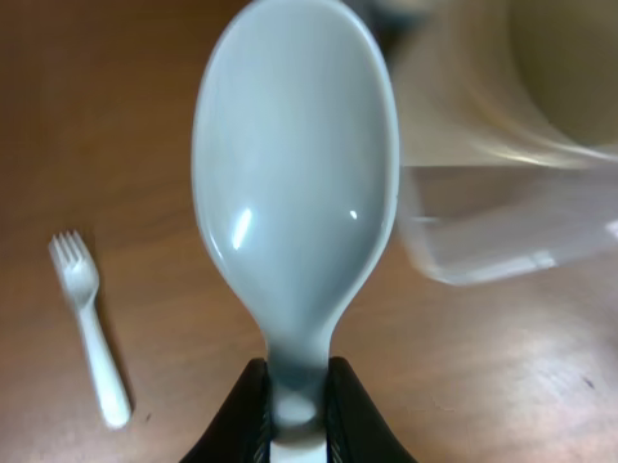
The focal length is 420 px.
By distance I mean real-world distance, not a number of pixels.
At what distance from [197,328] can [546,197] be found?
0.989 ft

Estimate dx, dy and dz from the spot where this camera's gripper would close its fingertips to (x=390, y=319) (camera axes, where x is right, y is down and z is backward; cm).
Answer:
(6.9, 3.8, -24.9)

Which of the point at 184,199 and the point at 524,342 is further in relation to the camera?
the point at 524,342

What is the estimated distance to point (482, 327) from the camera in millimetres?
348

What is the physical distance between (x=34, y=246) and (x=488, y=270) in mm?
364

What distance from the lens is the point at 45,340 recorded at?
12.99 inches

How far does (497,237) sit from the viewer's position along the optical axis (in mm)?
341

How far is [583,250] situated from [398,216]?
0.16m

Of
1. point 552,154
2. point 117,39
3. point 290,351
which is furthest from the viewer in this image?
point 552,154

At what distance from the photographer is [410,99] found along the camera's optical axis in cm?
32.2

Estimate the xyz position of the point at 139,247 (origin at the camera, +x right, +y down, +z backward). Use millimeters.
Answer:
(-133, 13, -326)

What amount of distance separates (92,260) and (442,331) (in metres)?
0.29

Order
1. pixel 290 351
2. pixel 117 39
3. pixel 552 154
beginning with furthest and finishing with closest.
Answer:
pixel 552 154 > pixel 117 39 > pixel 290 351

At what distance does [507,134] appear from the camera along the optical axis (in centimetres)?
33.2

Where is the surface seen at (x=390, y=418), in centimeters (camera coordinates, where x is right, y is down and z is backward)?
(6.9, 15.9, -35.3)

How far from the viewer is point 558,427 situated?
0.36 meters

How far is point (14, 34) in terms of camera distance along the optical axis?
30.5 cm

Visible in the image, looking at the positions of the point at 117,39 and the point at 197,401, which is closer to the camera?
the point at 117,39

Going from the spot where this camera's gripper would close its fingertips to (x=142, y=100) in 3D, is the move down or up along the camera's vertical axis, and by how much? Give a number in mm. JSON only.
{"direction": "up", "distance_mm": 133}

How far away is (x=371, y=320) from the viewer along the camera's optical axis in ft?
1.13

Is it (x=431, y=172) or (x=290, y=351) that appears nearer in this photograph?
(x=290, y=351)

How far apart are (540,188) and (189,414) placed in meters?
0.34

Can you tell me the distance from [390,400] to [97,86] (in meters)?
0.34

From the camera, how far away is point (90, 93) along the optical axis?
312 mm

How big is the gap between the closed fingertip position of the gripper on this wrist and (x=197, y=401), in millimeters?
284

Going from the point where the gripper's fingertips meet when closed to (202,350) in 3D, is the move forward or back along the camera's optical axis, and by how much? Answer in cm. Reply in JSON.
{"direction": "forward", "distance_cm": 24.3}

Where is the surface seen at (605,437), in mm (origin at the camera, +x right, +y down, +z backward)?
(259, 181, -365)
